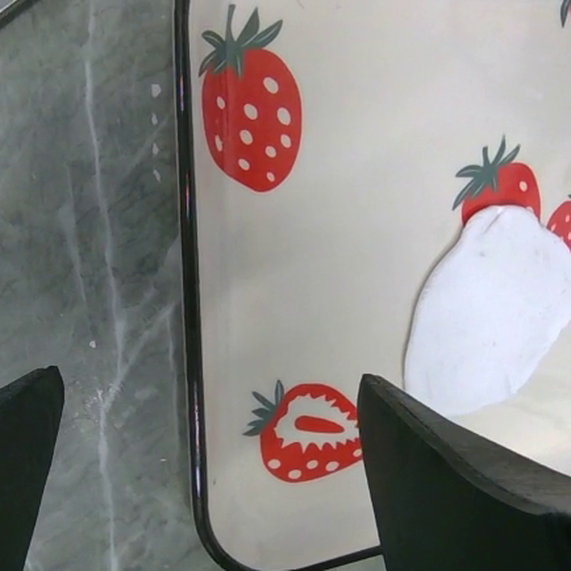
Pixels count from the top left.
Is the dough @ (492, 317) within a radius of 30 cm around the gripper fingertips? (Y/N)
Y
